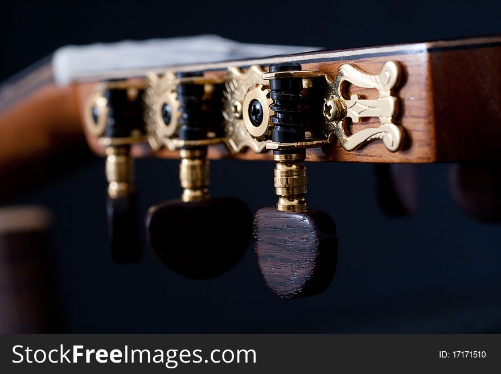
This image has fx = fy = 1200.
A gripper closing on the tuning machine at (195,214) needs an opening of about 2.4 cm.
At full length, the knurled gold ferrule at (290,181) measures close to 1.2 cm.
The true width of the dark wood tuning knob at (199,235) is 2.6 cm.
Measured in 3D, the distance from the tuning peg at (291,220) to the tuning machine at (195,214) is 4.5 cm.
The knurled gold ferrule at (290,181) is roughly 0.7 cm across.
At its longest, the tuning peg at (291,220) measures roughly 4.9 cm.
